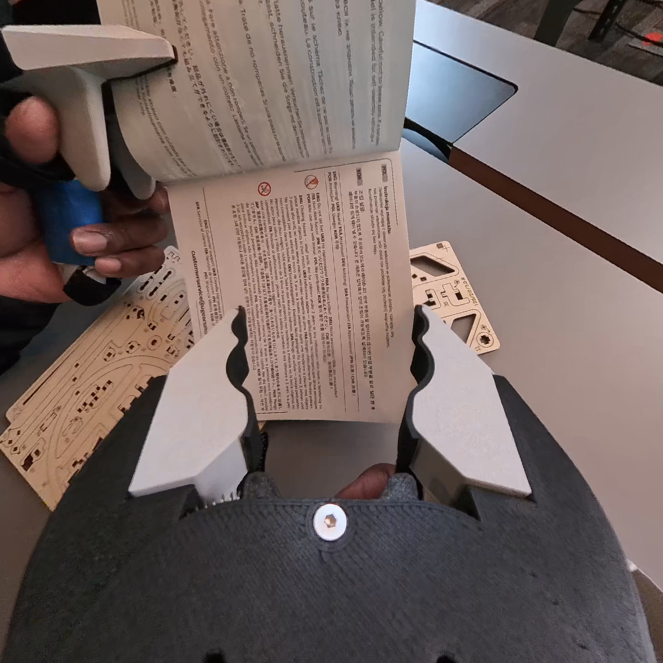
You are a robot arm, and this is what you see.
<question>Can you tell me which is farther away, the surface at x=55, y=248 or the surface at x=30, y=373?</question>
<answer>surface at x=30, y=373</answer>
<question>depth from camera for the surface at x=61, y=90
[inches] Leave out the unit.</question>
<answer>4.9</answer>
<question>Does the camera see the surface at x=128, y=358 from a shorter distance than the surface at x=334, y=214?</question>
<answer>Nope.</answer>
<question>Estimate how far from the lens the surface at x=652, y=227 is. [inches] Leave out the unit.</question>
<answer>7.8</answer>
<question>Depth reading at the surface at x=226, y=432, in inches? Leave out the unit.</question>
<answer>2.8</answer>
<question>Compute the norm of the vector from the surface at x=128, y=358 to the surface at x=334, y=214. [inches] Leave out the unit.</question>
<answer>7.5</answer>
